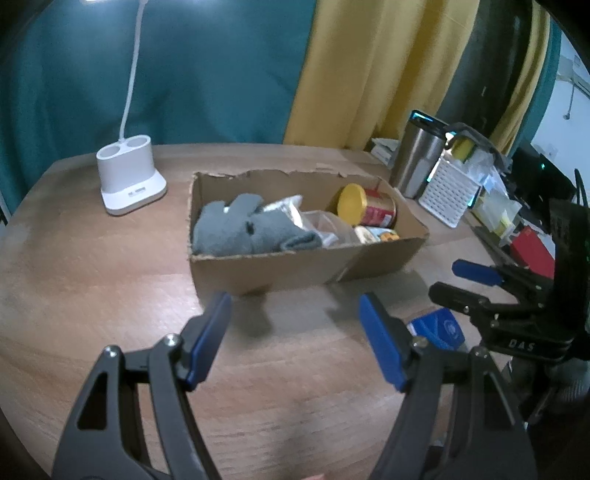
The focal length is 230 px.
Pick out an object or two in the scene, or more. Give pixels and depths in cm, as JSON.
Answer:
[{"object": "torn cardboard box", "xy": [295, 264], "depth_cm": 18.3}, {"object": "blue tissue pack", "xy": [439, 329], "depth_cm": 19.7}, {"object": "white perforated basket", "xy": [448, 190], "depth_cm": 35.5}, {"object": "steel tumbler", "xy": [417, 155], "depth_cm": 36.3}, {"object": "grey cloth", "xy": [240, 231], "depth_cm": 17.3}]

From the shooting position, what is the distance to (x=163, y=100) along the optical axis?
1.062 ft

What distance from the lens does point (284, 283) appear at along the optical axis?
0.208m

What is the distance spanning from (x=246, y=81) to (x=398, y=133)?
0.439 meters

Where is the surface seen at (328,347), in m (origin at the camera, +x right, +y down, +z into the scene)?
(0.030, 0.098, 0.188)

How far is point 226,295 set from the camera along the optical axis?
0.109 metres

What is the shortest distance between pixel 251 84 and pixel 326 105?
17.1 centimetres

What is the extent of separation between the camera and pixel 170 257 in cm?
21.8

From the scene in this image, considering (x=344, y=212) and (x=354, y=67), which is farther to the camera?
(x=354, y=67)

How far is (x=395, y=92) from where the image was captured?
49.1cm

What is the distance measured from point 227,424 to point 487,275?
26.6 cm

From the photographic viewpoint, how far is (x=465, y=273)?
18.2 centimetres

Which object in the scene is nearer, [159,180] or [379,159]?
[159,180]

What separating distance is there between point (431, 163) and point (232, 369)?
45.3 centimetres

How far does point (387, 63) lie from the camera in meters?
0.387

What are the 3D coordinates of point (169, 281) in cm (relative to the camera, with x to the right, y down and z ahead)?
(-12.7, 4.2, 19.9)

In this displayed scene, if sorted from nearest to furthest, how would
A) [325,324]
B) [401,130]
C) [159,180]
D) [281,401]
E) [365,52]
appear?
[281,401]
[325,324]
[159,180]
[365,52]
[401,130]

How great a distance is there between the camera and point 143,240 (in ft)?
0.736
